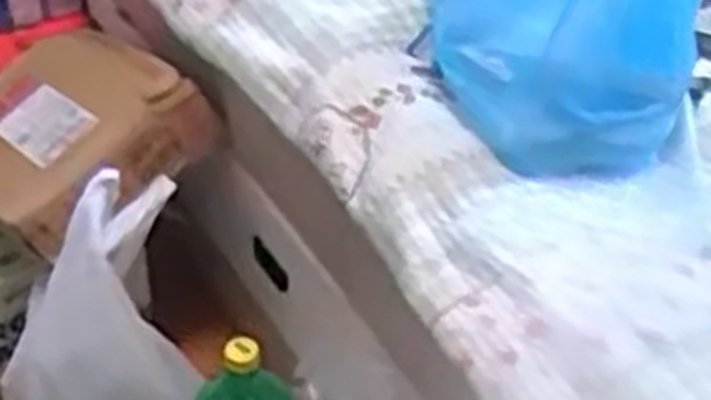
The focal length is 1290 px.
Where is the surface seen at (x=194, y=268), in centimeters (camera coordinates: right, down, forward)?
(-19.0, 8.2, 156.3)

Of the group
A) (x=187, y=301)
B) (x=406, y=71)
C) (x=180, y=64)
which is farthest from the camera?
(x=187, y=301)

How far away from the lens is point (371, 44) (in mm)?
1251

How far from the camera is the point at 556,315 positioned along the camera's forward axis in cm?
103.5

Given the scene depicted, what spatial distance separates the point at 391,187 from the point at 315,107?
135 millimetres

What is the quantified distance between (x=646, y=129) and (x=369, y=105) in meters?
0.255

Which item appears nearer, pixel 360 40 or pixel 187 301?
pixel 360 40

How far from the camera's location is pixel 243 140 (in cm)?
130.9

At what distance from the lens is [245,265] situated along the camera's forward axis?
1451 mm

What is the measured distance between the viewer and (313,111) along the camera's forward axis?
1.213 metres

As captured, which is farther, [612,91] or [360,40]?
[360,40]

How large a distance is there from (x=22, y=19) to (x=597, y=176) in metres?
0.842

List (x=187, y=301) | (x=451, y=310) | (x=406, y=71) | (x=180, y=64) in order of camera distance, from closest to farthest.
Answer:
(x=451, y=310)
(x=406, y=71)
(x=180, y=64)
(x=187, y=301)

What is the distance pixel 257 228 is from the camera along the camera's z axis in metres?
1.379

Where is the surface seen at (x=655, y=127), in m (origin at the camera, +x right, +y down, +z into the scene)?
(0.267, -0.065, 1.126)

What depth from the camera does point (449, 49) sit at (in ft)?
3.881

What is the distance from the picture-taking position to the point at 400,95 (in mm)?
1193

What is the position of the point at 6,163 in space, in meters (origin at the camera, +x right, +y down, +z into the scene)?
(-0.360, -0.038, 1.387)

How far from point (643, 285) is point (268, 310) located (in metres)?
0.527

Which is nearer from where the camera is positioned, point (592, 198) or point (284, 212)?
point (592, 198)

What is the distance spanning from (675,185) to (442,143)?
0.703 feet

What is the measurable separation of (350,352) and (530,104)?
0.318 meters

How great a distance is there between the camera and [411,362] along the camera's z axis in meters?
1.103
